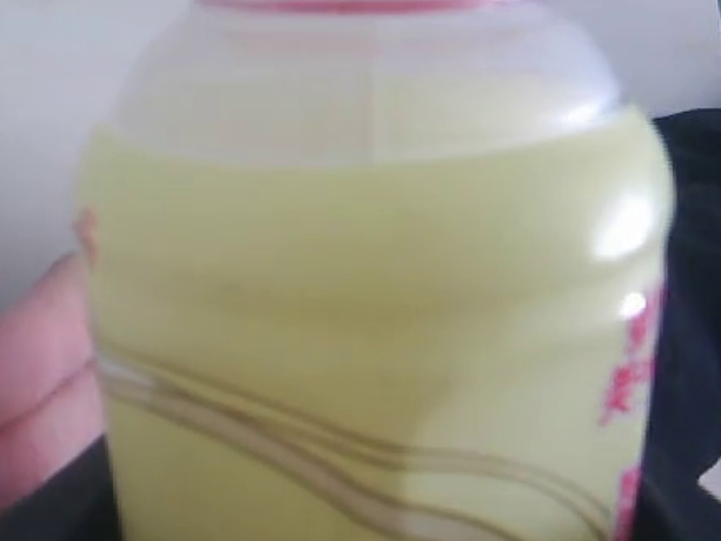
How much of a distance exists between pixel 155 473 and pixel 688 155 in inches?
16.20

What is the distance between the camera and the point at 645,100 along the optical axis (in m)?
0.51

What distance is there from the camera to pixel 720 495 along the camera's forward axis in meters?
0.52

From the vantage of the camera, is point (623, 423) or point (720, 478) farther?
point (720, 478)

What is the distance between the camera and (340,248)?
0.08 meters

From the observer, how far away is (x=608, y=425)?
0.09 m

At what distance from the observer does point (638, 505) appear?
0.09 metres

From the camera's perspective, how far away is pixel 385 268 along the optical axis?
0.08m

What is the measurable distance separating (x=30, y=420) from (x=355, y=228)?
0.339 feet

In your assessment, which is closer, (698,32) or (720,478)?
(720,478)

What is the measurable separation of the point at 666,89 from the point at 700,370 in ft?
0.82

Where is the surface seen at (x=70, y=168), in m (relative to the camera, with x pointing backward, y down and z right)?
(-0.251, -0.031, -0.088)

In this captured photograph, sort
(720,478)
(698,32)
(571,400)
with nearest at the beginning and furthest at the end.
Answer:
(571,400) → (720,478) → (698,32)

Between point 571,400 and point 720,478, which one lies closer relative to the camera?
point 571,400

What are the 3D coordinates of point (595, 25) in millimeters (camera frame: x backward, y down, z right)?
(-473, -143, 137)

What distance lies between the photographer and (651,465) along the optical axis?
0.10 meters

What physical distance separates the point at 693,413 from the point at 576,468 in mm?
279

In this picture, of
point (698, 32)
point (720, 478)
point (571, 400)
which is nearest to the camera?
point (571, 400)

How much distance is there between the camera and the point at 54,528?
8.2cm

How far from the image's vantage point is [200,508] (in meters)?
0.09

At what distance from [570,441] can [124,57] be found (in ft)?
0.73

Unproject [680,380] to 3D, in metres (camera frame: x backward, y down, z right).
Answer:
(-0.334, 0.045, 0.130)
